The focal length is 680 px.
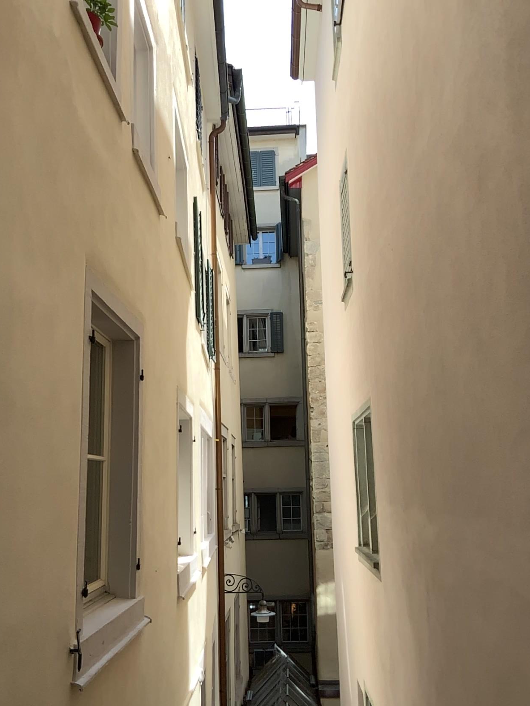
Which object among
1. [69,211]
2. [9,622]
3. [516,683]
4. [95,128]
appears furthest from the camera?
[95,128]

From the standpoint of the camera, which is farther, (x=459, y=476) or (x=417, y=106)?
(x=417, y=106)

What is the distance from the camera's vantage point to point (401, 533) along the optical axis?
433cm

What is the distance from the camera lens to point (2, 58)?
7.06 ft

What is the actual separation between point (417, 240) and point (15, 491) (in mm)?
2385

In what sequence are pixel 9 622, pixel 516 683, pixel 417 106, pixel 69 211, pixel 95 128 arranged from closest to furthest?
pixel 9 622 < pixel 516 683 < pixel 69 211 < pixel 95 128 < pixel 417 106

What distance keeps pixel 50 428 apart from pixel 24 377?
1.05 ft

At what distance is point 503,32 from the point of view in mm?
2221

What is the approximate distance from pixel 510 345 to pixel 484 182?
24.5 inches

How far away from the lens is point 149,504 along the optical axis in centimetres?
440

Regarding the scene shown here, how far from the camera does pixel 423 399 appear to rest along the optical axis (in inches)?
140

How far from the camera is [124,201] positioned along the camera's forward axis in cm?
387

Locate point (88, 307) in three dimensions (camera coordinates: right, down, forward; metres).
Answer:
(-0.85, -0.22, 3.31)

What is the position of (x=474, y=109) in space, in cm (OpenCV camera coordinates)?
(78, -90, 254)

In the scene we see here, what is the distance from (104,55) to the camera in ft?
11.2

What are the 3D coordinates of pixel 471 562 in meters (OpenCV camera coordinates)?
(0.84, 0.85, 2.77)

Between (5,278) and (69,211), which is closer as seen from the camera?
(5,278)

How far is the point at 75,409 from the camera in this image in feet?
9.63

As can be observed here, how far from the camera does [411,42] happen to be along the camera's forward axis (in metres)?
3.56

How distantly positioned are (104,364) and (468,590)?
2.35 metres

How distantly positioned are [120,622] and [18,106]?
8.06ft

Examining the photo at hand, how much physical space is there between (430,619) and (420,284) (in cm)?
175

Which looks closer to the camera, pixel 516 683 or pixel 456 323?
pixel 516 683
